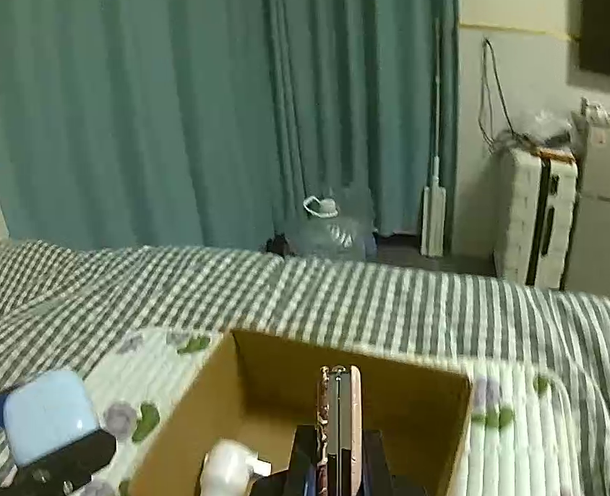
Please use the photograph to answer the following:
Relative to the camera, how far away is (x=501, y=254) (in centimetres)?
180.0

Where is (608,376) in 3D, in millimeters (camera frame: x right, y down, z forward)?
(335, 129, 394)

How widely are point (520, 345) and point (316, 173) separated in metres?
2.009

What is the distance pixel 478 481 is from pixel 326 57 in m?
2.163

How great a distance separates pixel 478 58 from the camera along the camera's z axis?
72.75 inches

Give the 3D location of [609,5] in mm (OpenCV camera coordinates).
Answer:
(1279, -1152, 1412)

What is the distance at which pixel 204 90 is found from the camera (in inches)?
67.09

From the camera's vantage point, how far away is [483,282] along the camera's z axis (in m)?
0.604

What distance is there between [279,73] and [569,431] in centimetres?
217.7

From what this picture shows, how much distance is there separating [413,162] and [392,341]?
184.0cm

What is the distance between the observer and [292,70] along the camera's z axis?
2214mm

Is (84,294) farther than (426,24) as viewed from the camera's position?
No

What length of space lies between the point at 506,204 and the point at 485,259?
1.763 ft

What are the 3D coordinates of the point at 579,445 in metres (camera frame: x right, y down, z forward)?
(0.267, 0.183, 0.341)

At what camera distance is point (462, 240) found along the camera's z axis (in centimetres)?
223.7

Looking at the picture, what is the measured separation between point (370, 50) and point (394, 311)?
1.841 metres

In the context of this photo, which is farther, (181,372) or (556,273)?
(556,273)

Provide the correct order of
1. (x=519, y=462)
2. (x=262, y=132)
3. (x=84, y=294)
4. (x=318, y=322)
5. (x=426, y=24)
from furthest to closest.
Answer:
(x=262, y=132) → (x=426, y=24) → (x=84, y=294) → (x=318, y=322) → (x=519, y=462)

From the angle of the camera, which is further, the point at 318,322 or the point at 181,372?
the point at 318,322

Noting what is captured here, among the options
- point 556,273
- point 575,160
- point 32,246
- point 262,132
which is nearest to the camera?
point 32,246

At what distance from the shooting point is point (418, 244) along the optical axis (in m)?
2.345

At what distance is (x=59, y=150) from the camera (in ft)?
3.671

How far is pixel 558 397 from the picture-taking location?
39.5cm
